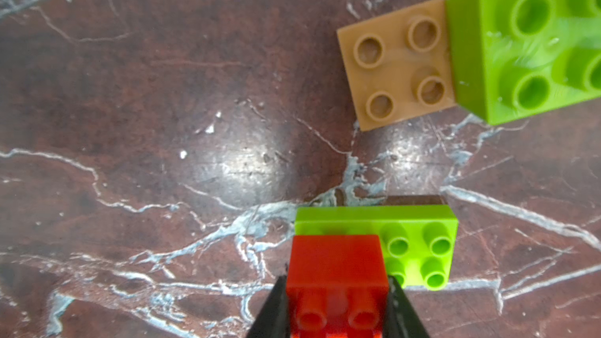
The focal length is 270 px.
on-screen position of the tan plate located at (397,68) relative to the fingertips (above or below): above
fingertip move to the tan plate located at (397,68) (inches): right by 1 / up by 3 / forward by 1
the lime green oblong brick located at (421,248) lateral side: right
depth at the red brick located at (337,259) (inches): 3
